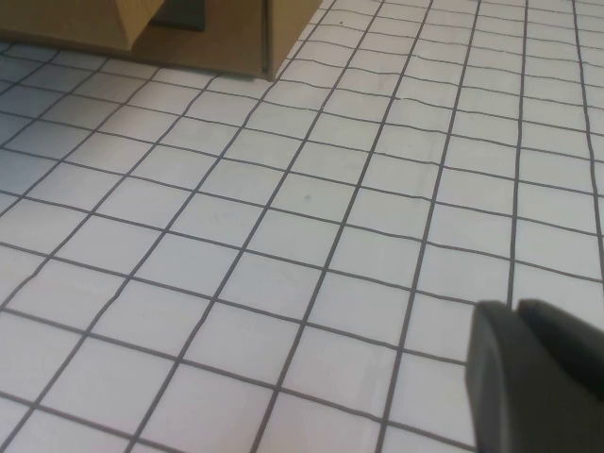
| the spot at x=232, y=206 depth value | 34.4 centimeters |
| deeper of the spot at x=410, y=160 and the spot at x=370, y=369 | The spot at x=410, y=160 |
| camera depth of the spot at x=454, y=28 | 54.6 centimeters |
| the spot at x=99, y=379 to the spot at x=51, y=428 straight line | 2.7 centimeters |
| sensor-to-spot at x=51, y=428 distance | 23.5 centimeters |
| estimated depth of the spot at x=99, y=379 | 25.3 centimeters |
| the spot at x=232, y=206 ↔ the spot at x=370, y=369 distance | 13.6 centimeters |
| distance from camera to the spot at x=139, y=350 | 26.5 centimeters |
